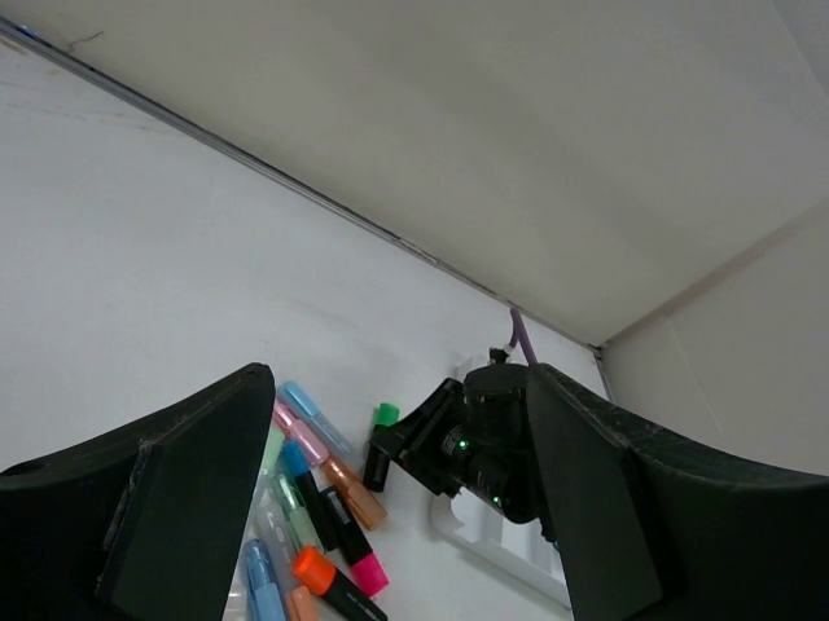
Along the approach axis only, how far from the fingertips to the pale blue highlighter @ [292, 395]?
To be level with the pale blue highlighter @ [292, 395], the gripper must still advance 181 mm.
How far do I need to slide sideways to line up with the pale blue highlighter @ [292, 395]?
The TCP must translate sideways to align with the pale blue highlighter @ [292, 395], by 121 mm to the left.
